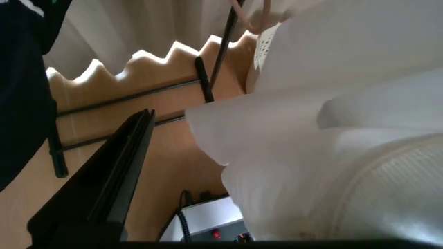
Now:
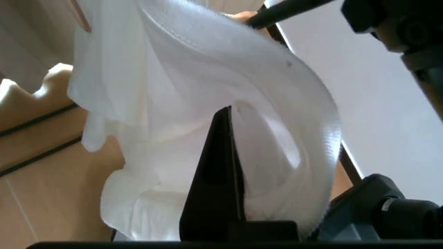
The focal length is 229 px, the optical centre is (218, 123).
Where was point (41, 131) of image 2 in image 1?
[115, 112]
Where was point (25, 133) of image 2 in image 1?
[102, 111]
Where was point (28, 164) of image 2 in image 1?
[99, 141]
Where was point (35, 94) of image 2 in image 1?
[116, 76]
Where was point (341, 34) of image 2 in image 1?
out of view
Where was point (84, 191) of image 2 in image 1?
[140, 179]
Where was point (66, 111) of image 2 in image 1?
[139, 97]
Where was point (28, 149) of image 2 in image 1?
[101, 127]
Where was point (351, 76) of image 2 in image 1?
out of view
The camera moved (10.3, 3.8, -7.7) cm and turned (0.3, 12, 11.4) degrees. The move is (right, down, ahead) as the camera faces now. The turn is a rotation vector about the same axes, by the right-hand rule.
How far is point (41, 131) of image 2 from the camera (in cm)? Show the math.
Same point in image 1: (115, 112)
Lens distortion: small
Corrected for the turn = (115, 112) rotated by (-0.3, -12, -11.4) degrees = (51, 140)
Disparity in x = 51 - 41 = 10 px
Pixels from centre = 51 - 218 = -167 px
Depth = (focal length * move right - pixels from centre * move ahead) / disparity = (229 * 10.3 - (-167) * (-7.7)) / 10 = (2358.7 - 1285.9) / 10 = 1072.8 / 10 = 107.3 cm
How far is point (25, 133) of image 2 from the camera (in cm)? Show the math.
Same point in image 1: (102, 111)
Lens distortion: small
Corrected for the turn = (102, 111) rotated by (-0.3, -12, -11.4) degrees = (34, 142)
Disparity in x = 34 - 25 = 9 px, too small to triangulate
Depth by eye ~ 103.3 cm
